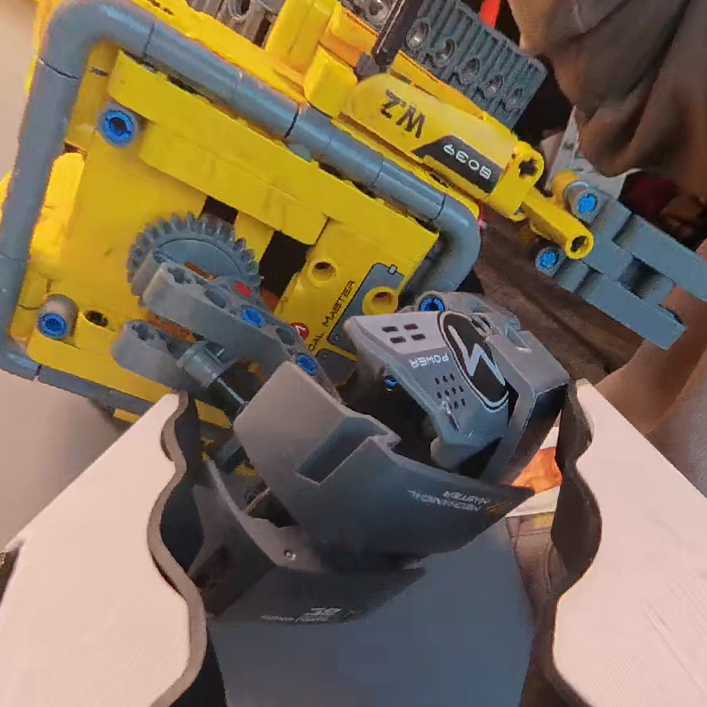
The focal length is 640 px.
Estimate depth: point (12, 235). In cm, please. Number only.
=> 13.8
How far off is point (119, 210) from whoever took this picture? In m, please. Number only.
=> 0.142
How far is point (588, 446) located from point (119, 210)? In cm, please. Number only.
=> 10.5
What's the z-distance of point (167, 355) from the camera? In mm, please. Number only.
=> 137
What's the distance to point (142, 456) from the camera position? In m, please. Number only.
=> 0.109
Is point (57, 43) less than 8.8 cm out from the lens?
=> no
